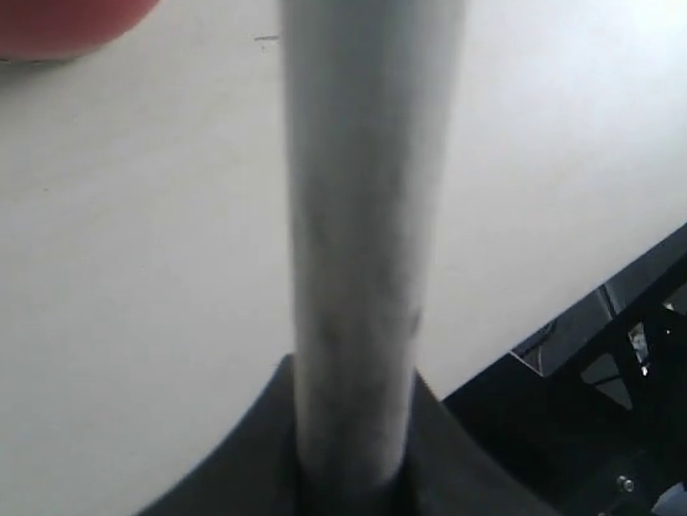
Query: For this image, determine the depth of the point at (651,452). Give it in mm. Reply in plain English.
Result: Seen from the camera, the point at (651,452) lies at a depth of 506 millimeters.
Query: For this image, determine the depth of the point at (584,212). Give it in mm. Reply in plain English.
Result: Seen from the camera, the point at (584,212) lies at a depth of 384 millimeters.
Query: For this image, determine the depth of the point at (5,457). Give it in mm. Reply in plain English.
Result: Seen from the camera, the point at (5,457) lies at a depth of 265 millimeters.
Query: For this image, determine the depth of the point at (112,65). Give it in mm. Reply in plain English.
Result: Seen from the camera, the point at (112,65) lies at a depth of 284 millimeters.
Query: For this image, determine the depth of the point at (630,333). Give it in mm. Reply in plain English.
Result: Seen from the camera, the point at (630,333) lies at a depth of 522 millimeters.
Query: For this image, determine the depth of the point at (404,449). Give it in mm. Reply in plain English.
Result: Seen from the camera, the point at (404,449) lies at a depth of 83 millimeters.
